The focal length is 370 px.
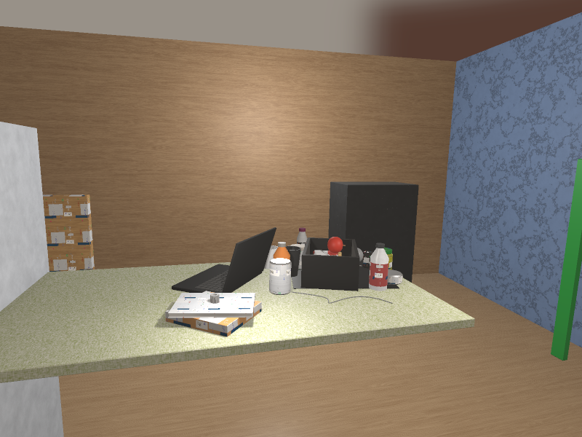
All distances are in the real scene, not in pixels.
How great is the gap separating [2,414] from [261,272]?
0.90 m

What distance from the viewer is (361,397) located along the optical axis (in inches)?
86.45

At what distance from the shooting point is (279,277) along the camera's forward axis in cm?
124.3

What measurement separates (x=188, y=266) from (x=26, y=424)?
28.69 inches

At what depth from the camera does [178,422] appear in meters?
1.96

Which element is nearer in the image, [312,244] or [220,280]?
[220,280]

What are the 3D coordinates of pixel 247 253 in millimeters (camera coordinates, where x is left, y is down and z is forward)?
(147, 117, 1268)

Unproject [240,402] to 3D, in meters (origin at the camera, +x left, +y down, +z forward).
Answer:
(0.288, 1.048, 2.130)

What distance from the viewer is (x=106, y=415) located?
2.00m

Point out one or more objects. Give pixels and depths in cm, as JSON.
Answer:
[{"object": "laptop", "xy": [238, 270], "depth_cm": 125.5}, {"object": "can", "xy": [280, 276], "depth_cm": 124.2}, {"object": "bottle", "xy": [378, 269], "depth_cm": 129.8}, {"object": "book", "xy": [209, 309], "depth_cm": 101.7}]

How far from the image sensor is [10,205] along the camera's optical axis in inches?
45.80

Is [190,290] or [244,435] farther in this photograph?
[244,435]

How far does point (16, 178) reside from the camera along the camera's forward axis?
120.7 centimetres

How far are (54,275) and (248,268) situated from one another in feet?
2.45

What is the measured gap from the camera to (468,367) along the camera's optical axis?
8.320 feet

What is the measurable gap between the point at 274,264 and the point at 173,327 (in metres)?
0.38

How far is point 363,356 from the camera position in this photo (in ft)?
8.70

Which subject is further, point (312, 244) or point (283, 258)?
point (312, 244)
